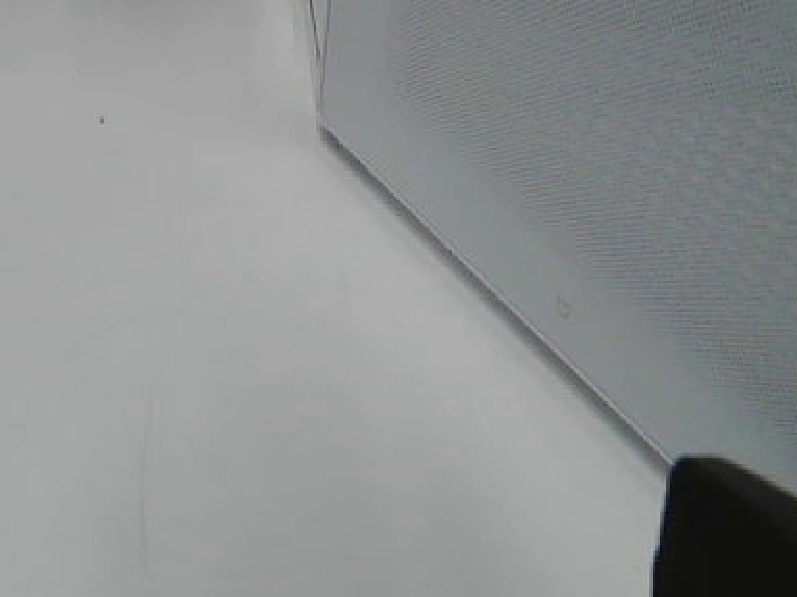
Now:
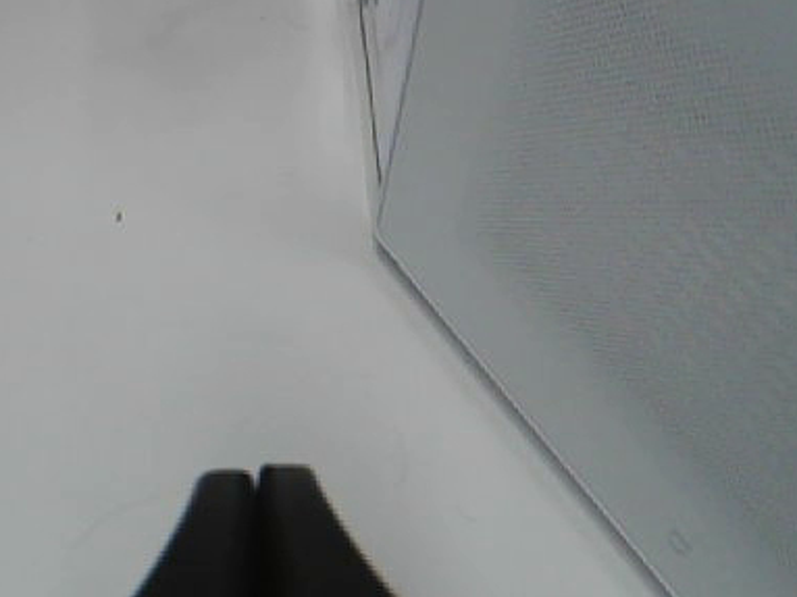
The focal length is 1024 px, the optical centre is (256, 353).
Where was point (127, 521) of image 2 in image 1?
[114, 336]
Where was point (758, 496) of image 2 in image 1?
[611, 236]
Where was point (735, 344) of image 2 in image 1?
[580, 107]
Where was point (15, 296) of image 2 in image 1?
[14, 180]
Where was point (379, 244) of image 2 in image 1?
[323, 129]
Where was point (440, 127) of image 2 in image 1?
[359, 1]
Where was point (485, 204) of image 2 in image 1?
[398, 57]
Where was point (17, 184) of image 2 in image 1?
[14, 99]
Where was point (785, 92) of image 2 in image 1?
out of view
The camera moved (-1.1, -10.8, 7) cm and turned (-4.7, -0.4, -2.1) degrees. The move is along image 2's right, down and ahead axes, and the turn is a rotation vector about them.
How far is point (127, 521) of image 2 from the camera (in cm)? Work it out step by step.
Match in image 1: (114, 336)
Lens distortion: small
Corrected for the turn = (114, 336) rotated by (4.7, 0.4, 2.1) degrees = (123, 247)
Disparity in y = 247 − 521 = -274 px
Pixels from centre = 247 − 353 = -106 px
Depth = (focal length × move down − pixels from centre × move ahead) ÷ disparity = (1024 × (-10.8) − (-106) × 7) ÷ (-274) = (-11059.2 − (-742)) ÷ (-274) = -10317.2 ÷ (-274) = 37.7 cm
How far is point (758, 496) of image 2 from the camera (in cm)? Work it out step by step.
Match in image 1: (611, 236)
Lens distortion: small
Corrected for the turn = (611, 236) rotated by (4.7, 0.4, 2.1) degrees = (629, 163)
Disparity in y = 163 − 496 = -333 px
Pixels from centre = 163 − 353 = -190 px
Depth = (focal length × move down − pixels from centre × move ahead) ÷ disparity = (1024 × (-10.8) − (-190) × 7) ÷ (-333) = (-11059.2 − (-1330)) ÷ (-333) = -9729.2 ÷ (-333) = 29.2 cm
